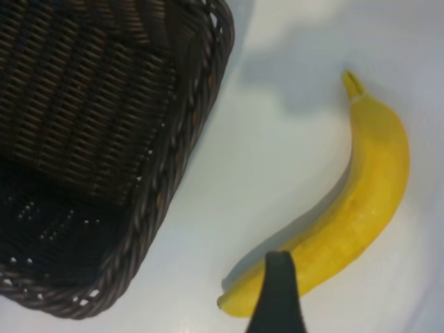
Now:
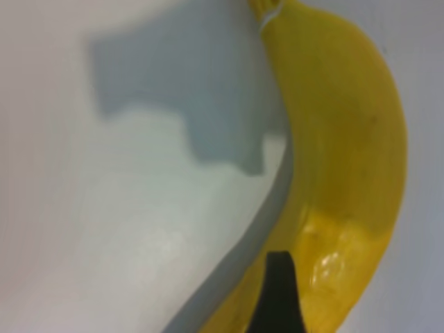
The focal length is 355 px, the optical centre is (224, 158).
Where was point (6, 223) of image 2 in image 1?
[208, 174]
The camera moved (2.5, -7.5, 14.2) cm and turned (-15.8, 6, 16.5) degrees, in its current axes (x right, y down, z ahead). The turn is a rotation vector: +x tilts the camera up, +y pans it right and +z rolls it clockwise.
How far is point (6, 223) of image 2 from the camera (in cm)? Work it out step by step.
In image 1: (208, 174)
Lens distortion: small
Without the rotation = (208, 174) rotated by (15.8, -6, -16.5) degrees = (161, 85)
Disparity in x = 161 - 6 = 155 px
Pixels from centre = 161 - 224 = -63 px
Depth = (focal length · move right - pixels from centre · move ahead) / disparity = (355 · 2.5 - (-63) · 14.2) / 155 = (887.5 - (-894.6)) / 155 = 1782.1 / 155 = 11.5 cm
